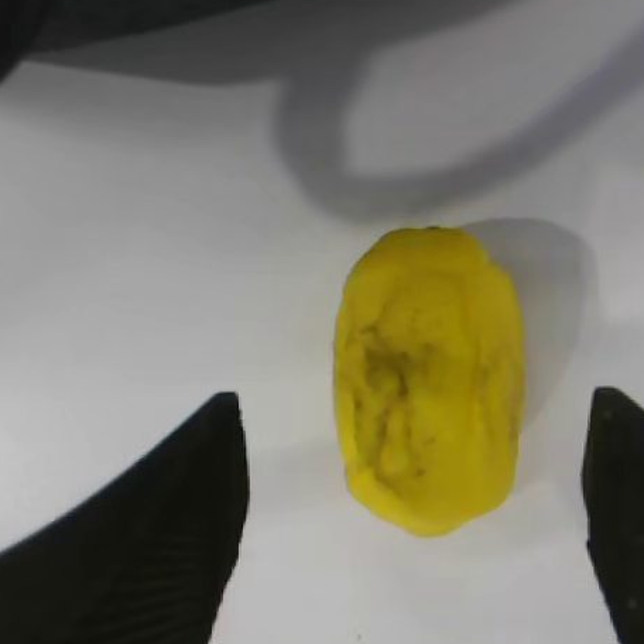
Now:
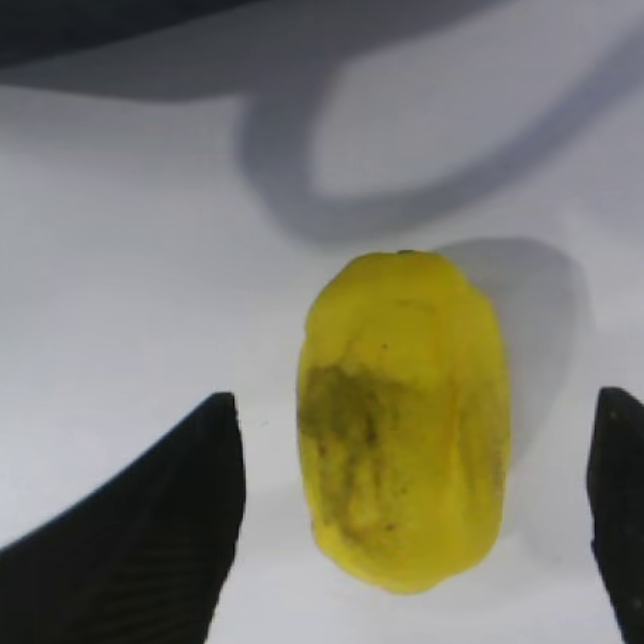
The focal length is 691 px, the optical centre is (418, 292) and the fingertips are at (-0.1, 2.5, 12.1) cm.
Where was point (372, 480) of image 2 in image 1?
[403, 431]
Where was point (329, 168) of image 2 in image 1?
[359, 151]
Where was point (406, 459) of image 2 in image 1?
[434, 412]
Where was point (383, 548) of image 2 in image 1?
[412, 492]
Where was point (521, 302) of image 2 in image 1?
[535, 278]
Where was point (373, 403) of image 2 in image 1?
[405, 362]
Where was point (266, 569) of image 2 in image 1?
[297, 514]
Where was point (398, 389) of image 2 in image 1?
[428, 349]
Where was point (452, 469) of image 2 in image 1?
[475, 422]
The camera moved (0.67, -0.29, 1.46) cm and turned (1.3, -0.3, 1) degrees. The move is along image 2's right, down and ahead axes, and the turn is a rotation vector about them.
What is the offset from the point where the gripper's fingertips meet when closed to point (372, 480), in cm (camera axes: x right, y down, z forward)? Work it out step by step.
Same point in image 1: (403, 431)
Lens distortion: small
Without the rotation = (403, 431) rotated by (-1.3, 0.3, -1) degrees = (409, 448)
Shift in x = 409 − 372 = 37 px
Pixels from centre = 409 − 418 = -9 px
Depth = (focal length × move right − pixels from centre × move ahead) ÷ shift = (691 × 0.67 − (-9) × 1.46) ÷ 37 = (462.97 − (-13.14)) ÷ 37 = 476.11 ÷ 37 = 12.9 cm
Right of the camera = (x − centre x) × depth ÷ focal length = (372 − 418) × 12.9 ÷ 691 = -0.9 cm
Down from the camera = (y − centre y) × depth ÷ focal length = (480 − 292) × 12.9 ÷ 691 = 3.5 cm
Offset = (right, down, depth) − fingertips = (-0.9, 3.5, 12.9) − (-0.1, 2.5, 12.1) = (-0.8, 1.0, 0.8) cm
Between the fingers? maybe
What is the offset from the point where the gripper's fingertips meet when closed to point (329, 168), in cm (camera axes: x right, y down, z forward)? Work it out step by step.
Same point in image 1: (359, 151)
Lens distortion: small
Without the rotation = (359, 151) rotated by (-1.3, 0.3, -1) degrees = (361, 168)
Shift in x = 361 − 329 = 32 px
Pixels from centre = 361 − 418 = -57 px
Depth = (focal length × move right − pixels from centre × move ahead) ÷ shift = (691 × 0.67 − (-57) × 1.46) ÷ 32 = (462.97 − (-83.22)) ÷ 32 = 546.19 ÷ 32 = 17.1 cm
Right of the camera = (x − centre x) × depth ÷ focal length = (329 − 418) × 17.1 ÷ 691 = -2.2 cm
Down from the camera = (y − centre y) × depth ÷ focal length = (168 − 292) × 17.1 ÷ 691 = -3.1 cm
Offset = (right, down, depth) − fingertips = (-2.2, -3.1, 17.1) − (-0.1, 2.5, 12.1) = (-2.1, -5.6, 5.0) cm
Between the fingers? no
